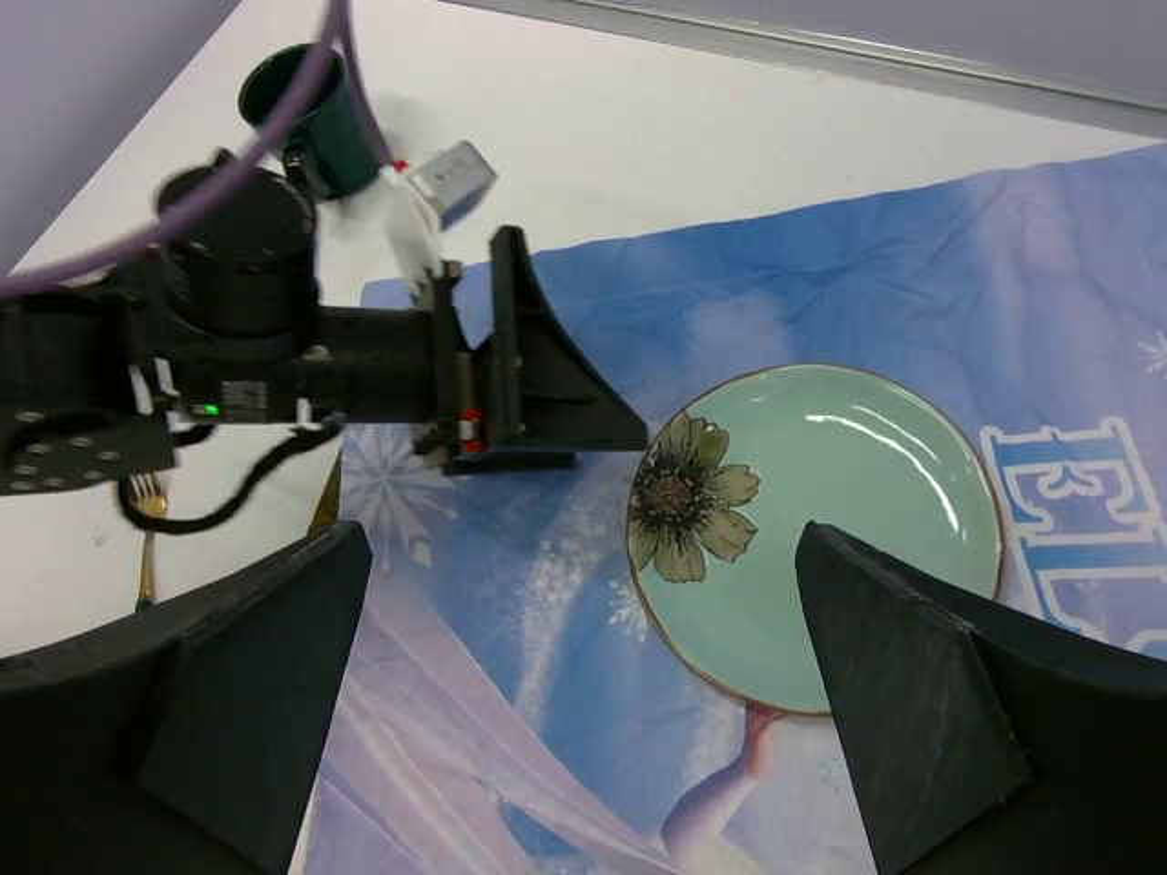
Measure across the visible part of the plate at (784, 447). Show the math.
True size ~ 20.0 cm
Opposite edges: (658, 628), (950, 425)
Apparent size = sqrt((950 - 658)**2 + (628 - 425)**2) = 356 px
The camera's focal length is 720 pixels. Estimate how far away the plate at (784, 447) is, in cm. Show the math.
Depth = focal length * true size / apparent size = 720 * 20.0 / 356 = 40.4 cm
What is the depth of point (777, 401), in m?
0.44
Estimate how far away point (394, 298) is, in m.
0.54
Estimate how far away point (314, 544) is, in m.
0.13
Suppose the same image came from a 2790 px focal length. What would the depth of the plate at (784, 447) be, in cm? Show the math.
Depth = focal length * true size / apparent size = 2790 * 20.0 / 356 = 156.7 cm
